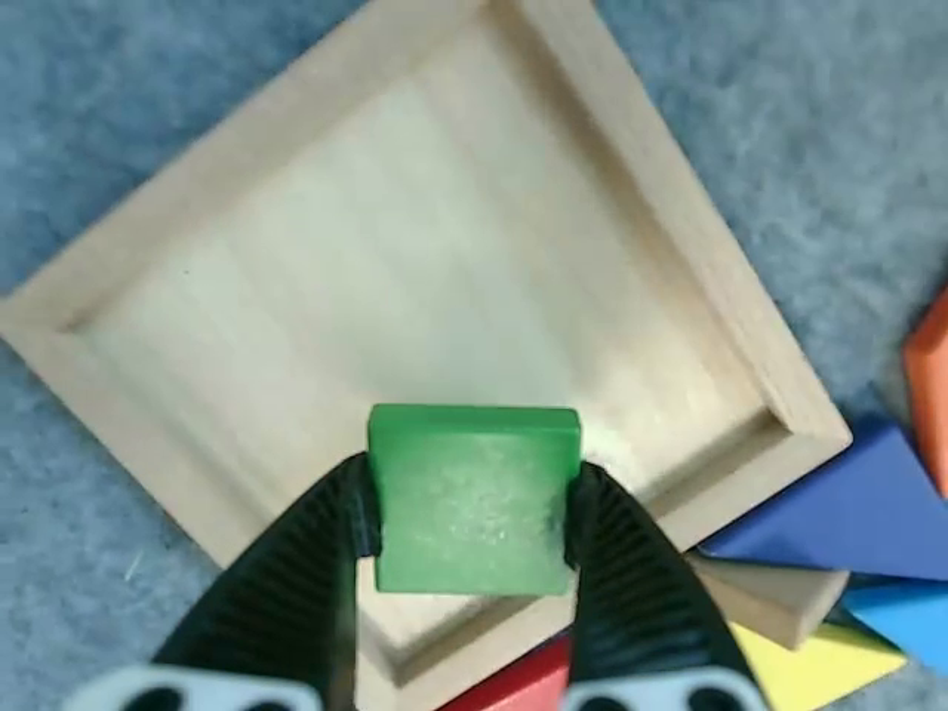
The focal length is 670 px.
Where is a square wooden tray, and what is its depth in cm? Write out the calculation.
Position in the image: (443, 252)
Edges: (164, 506), (692, 171)
Apparent size = sqrt((692 - 164)**2 + (506 - 171)**2) = 625 px
Real size ~ 12.0 cm
Distance from the camera = focal length * real size / apparent size = 670 * 12.0 / 625 = 12.9 cm
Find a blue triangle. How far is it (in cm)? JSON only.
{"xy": [846, 504], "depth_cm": 13.9}
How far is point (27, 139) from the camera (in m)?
0.122
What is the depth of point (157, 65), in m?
0.120
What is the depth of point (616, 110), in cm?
11.8
